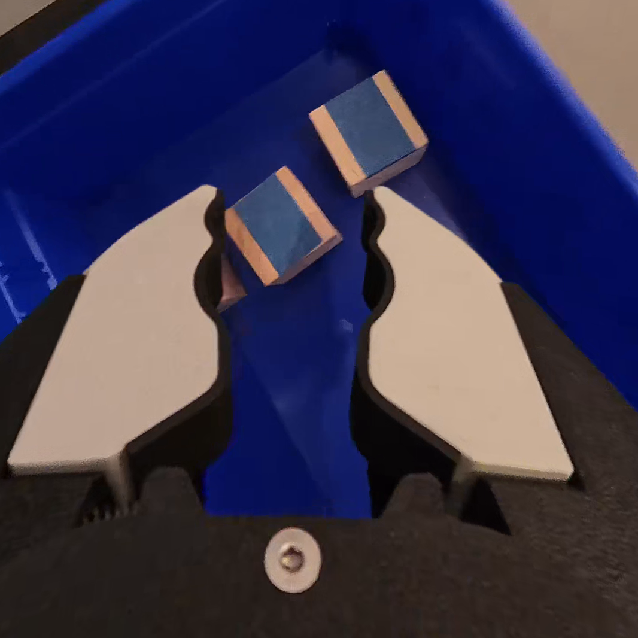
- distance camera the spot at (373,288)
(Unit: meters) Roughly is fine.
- roughly 0.11m
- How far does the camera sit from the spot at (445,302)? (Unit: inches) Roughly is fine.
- roughly 4in
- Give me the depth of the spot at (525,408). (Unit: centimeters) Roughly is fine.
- roughly 8cm
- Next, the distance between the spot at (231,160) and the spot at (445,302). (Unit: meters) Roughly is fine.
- roughly 0.19m
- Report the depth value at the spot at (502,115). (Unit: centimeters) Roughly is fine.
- roughly 17cm
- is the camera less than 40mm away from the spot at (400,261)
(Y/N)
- N
